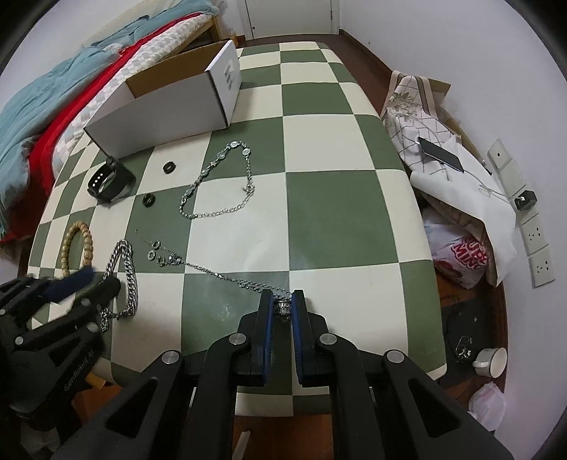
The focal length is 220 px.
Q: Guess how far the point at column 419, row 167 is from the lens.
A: Maybe 0.490 metres.
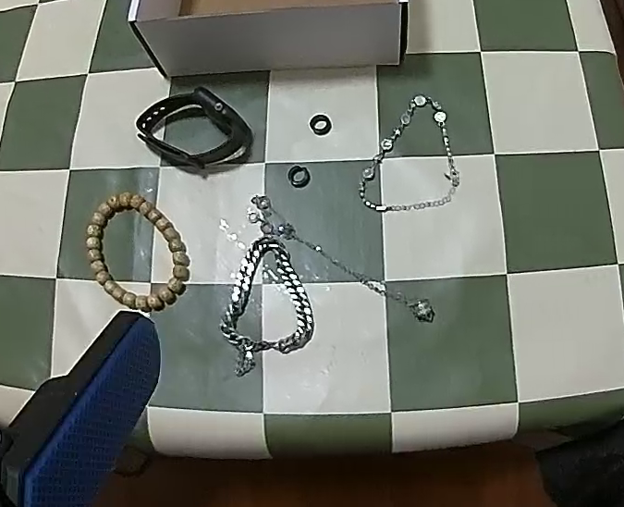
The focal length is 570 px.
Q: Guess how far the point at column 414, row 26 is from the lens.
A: Maybe 0.391 metres.
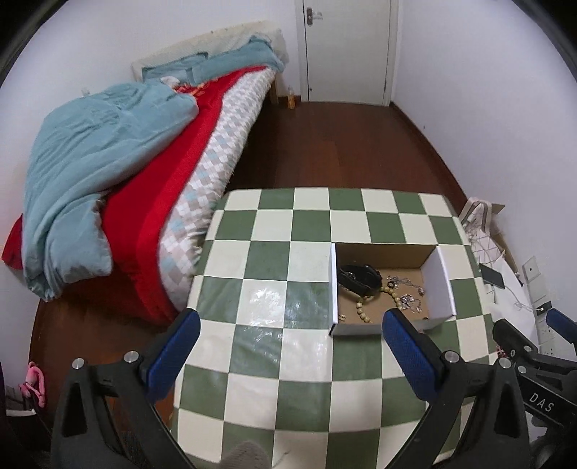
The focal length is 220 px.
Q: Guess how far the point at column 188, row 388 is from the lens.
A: Maybe 0.267 metres.
